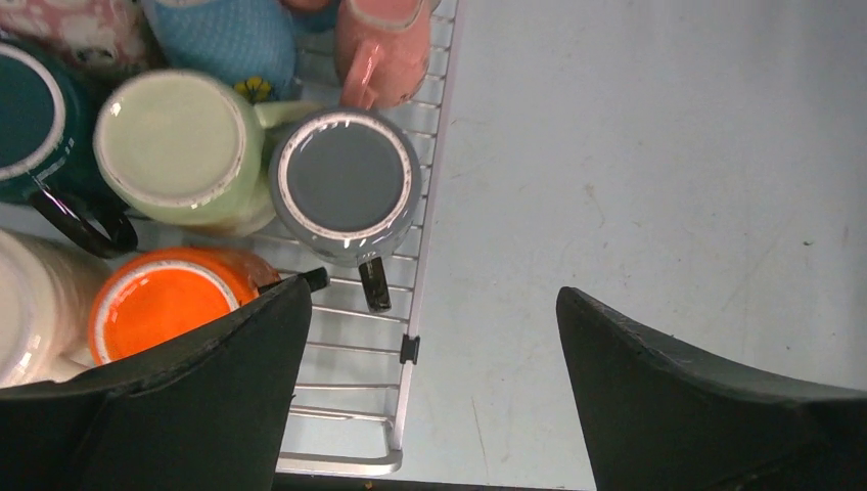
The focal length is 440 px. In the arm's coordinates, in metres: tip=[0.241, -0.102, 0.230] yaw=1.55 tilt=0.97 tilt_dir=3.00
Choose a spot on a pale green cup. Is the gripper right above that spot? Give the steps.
Pale green cup: pixel (179, 137)
Where the gripper would land: (389, 290)
Gap right in the picture ~ -0.117 m
Gap up in the picture ~ 0.082 m
Picture right, in the arm's axes = (cos(yaw), sin(yaw)) = (cos(1.55), sin(1.55)) = (0.021, 1.000)
Picture up, in the arm's axes = (-sin(yaw), cos(yaw)) = (-1.000, 0.021)
Move = gap right * picture right + gap up * picture up = -0.117 * (0.021, 1.000) + 0.082 * (-1.000, 0.021) = (-0.084, -0.115) m
Goal = tip + move = (0.241, -0.102) + (-0.084, -0.115) = (0.157, -0.217) m
Distance to move = sqrt((-0.084)**2 + (-0.115)**2) = 0.142 m
Lined up (within 0.02 m)? 0.142 >= 0.02, so no
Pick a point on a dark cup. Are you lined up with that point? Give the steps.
Dark cup: pixel (52, 181)
Where the gripper would land: (389, 290)
Gap right in the picture ~ -0.180 m
Gap up in the picture ~ 0.059 m
Picture right, in the arm's axes = (cos(yaw), sin(yaw)) = (cos(1.55), sin(1.55)) = (0.021, 1.000)
Picture up, in the arm's axes = (-sin(yaw), cos(yaw)) = (-1.000, 0.021)
Move = gap right * picture right + gap up * picture up = -0.180 * (0.021, 1.000) + 0.059 * (-1.000, 0.021) = (-0.063, -0.179) m
Goal = tip + move = (0.241, -0.102) + (-0.063, -0.179) = (0.178, -0.281) m
Distance to move = sqrt((-0.063)**2 + (-0.179)**2) = 0.190 m
Lined up (within 0.02 m)? 0.190 >= 0.02, so no
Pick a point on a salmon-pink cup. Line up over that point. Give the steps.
Salmon-pink cup: pixel (383, 28)
Where the gripper would land: (389, 290)
Gap right in the picture ~ -0.011 m
Gap up in the picture ~ 0.151 m
Picture right, in the arm's axes = (cos(yaw), sin(yaw)) = (cos(1.55), sin(1.55)) = (0.021, 1.000)
Picture up, in the arm's axes = (-sin(yaw), cos(yaw)) = (-1.000, 0.021)
Move = gap right * picture right + gap up * picture up = -0.011 * (0.021, 1.000) + 0.151 * (-1.000, 0.021) = (-0.151, -0.008) m
Goal = tip + move = (0.241, -0.102) + (-0.151, -0.008) = (0.090, -0.110) m
Distance to move = sqrt((-0.151)**2 + (-0.008)**2) = 0.151 m
Already lined up (within 0.02 m)? 0.151 >= 0.02, so no
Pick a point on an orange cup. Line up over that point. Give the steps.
Orange cup: pixel (182, 285)
Where the gripper would land: (389, 290)
Gap right in the picture ~ -0.114 m
Gap up in the picture ~ 0.006 m
Picture right, in the arm's axes = (cos(yaw), sin(yaw)) = (cos(1.55), sin(1.55)) = (0.021, 1.000)
Picture up, in the arm's axes = (-sin(yaw), cos(yaw)) = (-1.000, 0.021)
Move = gap right * picture right + gap up * picture up = -0.114 * (0.021, 1.000) + 0.006 * (-1.000, 0.021) = (-0.008, -0.114) m
Goal = tip + move = (0.241, -0.102) + (-0.008, -0.114) = (0.233, -0.216) m
Distance to move = sqrt((-0.008)**2 + (-0.114)**2) = 0.114 m
Already lined up (within 0.02 m)? 0.114 >= 0.02, so no
